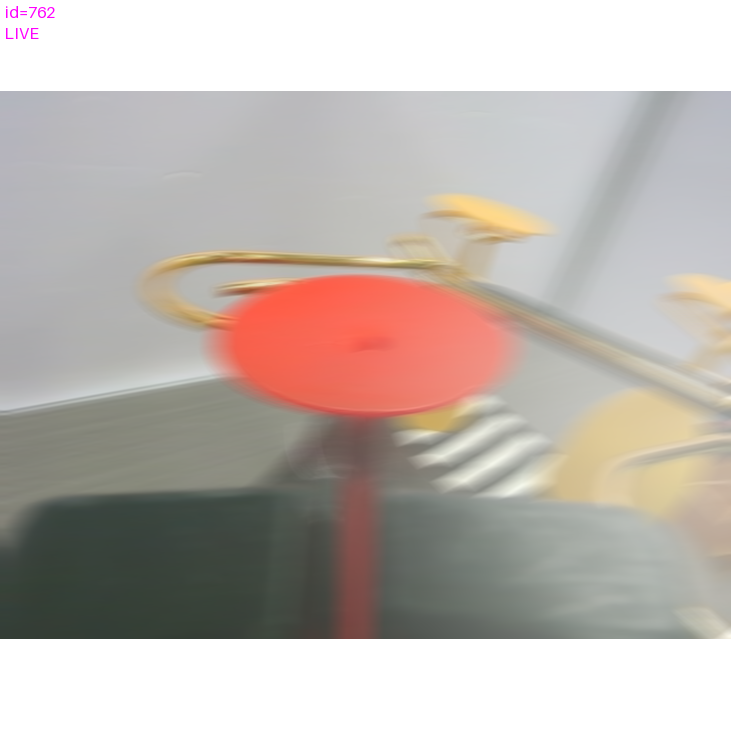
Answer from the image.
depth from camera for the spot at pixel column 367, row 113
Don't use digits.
nineteen inches
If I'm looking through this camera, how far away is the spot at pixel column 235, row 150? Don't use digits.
seventeen inches
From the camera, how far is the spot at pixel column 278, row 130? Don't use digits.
eighteen inches
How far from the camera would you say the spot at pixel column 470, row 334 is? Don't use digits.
five inches
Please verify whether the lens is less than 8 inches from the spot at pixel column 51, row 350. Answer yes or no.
no
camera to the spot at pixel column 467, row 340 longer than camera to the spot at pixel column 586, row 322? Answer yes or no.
no
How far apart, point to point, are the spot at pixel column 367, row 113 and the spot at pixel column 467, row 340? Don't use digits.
eighteen inches
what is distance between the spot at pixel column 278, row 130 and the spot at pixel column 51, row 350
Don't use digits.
thirteen inches
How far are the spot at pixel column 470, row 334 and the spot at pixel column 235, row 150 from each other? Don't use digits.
sixteen inches
